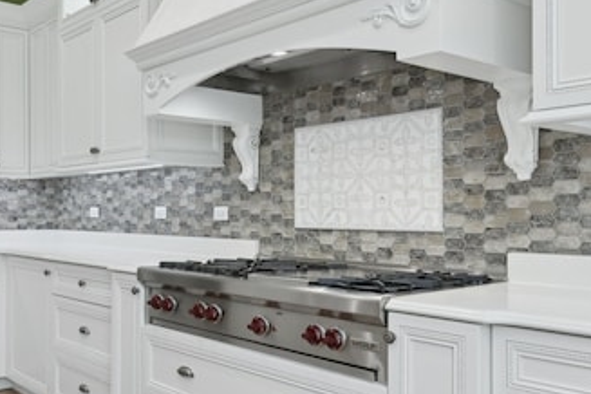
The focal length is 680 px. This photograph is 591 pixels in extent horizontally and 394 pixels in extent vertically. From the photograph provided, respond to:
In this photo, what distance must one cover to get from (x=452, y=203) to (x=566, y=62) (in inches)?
29.6

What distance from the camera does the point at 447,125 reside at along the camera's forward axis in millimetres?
2558

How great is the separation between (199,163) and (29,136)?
172 cm

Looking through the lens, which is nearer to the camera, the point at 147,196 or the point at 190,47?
the point at 190,47

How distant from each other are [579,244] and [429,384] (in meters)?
0.77

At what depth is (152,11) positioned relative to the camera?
10.6ft

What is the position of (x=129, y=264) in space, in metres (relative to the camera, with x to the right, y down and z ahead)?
(-0.72, 0.29, 2.87)

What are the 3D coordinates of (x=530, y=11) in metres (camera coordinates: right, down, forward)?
(0.71, -0.57, 2.26)

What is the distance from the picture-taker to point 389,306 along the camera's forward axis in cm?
185

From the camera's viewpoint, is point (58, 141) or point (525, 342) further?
point (58, 141)

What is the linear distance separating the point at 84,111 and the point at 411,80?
6.21 ft

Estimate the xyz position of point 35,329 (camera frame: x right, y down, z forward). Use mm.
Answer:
(-1485, 760, 3697)

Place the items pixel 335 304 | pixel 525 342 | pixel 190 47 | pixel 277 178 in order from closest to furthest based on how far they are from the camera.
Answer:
pixel 525 342 → pixel 335 304 → pixel 190 47 → pixel 277 178

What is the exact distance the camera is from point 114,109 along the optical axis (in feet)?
11.4

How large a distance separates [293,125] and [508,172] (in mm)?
1033

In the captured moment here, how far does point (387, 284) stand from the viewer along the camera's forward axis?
2.11 m

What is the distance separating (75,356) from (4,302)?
101 cm

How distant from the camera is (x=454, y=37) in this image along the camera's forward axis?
1.94m

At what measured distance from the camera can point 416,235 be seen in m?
2.65

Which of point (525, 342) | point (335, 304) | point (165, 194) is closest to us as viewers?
point (525, 342)

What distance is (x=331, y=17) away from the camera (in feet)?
7.17

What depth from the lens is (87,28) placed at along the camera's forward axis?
362cm

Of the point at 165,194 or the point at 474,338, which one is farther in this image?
the point at 165,194
